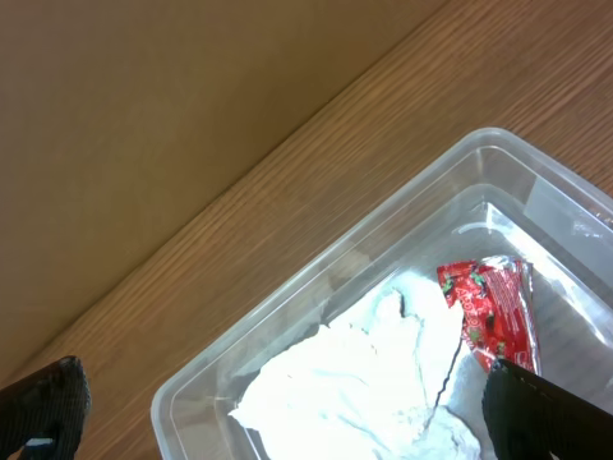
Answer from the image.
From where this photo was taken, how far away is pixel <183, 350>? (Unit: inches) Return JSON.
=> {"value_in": 16.8}
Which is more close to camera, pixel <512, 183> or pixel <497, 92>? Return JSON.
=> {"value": "pixel <512, 183>"}
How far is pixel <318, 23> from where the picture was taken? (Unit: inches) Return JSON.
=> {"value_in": 14.8}
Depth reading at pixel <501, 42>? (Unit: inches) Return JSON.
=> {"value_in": 16.0}
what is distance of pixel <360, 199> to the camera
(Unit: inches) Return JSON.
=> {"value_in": 16.1}
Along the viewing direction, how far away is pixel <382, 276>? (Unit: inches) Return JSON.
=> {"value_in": 14.5}
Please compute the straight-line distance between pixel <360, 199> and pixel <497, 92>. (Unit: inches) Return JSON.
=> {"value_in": 6.3}
